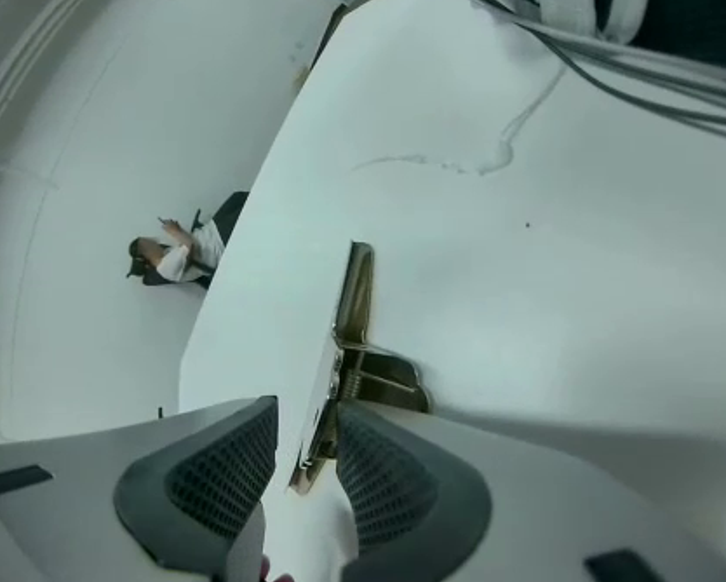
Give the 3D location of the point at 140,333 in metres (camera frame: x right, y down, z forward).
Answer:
(-1.973, 0.442, 1.834)

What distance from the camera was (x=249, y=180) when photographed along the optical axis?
2406 mm

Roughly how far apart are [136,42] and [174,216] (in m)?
1.98

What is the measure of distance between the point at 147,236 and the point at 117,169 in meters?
0.69

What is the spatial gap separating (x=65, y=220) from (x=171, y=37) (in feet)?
7.25

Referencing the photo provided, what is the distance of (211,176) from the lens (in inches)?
83.76

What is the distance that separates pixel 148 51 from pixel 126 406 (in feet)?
11.84

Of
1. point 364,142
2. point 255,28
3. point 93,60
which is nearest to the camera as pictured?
point 364,142

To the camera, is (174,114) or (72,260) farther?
(174,114)

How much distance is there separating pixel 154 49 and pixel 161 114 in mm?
804

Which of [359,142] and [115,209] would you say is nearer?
[359,142]

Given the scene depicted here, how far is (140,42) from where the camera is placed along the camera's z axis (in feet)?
4.36

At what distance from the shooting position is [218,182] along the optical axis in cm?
218.2

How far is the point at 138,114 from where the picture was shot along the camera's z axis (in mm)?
1531

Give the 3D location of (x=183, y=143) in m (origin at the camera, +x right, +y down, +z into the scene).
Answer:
(-1.663, -1.411, 1.884)

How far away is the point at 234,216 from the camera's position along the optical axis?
1.86m

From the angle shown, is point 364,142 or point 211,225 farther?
point 211,225

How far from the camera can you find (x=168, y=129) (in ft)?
5.75

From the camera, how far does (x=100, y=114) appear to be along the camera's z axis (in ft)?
4.21

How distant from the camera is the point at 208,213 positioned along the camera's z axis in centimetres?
215.6

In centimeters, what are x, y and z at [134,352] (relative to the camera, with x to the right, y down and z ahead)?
(-202.5, 62.7, 181.1)

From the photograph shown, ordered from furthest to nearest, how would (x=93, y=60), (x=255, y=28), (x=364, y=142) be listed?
(x=255, y=28), (x=93, y=60), (x=364, y=142)

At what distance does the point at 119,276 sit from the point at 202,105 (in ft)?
6.22
